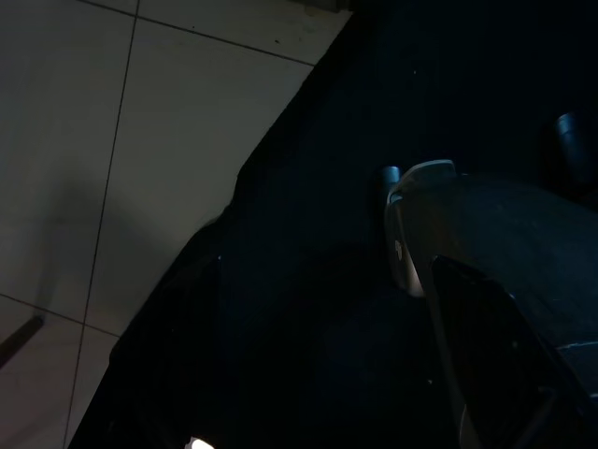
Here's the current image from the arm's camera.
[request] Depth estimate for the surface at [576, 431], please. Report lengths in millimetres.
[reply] 61 mm or so.
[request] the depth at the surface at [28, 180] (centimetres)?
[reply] Roughly 82.3 cm from the viewpoint.
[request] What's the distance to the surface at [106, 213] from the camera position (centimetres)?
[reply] Somewhere near 79.3 cm.
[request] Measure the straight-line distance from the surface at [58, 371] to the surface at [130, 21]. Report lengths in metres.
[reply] Around 0.737 m, point to point.
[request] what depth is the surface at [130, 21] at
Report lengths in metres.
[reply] Around 0.731 m.
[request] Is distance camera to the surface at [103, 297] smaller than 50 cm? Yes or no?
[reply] no
